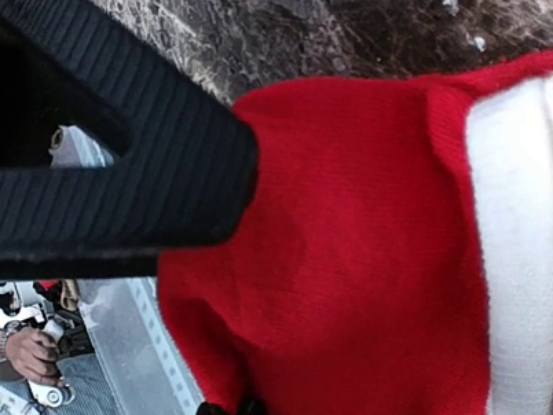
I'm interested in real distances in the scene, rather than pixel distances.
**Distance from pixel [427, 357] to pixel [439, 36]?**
About 0.055 m.

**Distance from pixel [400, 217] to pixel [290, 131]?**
About 0.021 m.

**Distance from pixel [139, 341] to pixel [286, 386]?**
About 0.277 m.

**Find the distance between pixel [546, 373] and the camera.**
About 0.058 m.

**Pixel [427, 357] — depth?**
About 0.075 m.

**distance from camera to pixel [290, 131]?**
About 0.070 m.

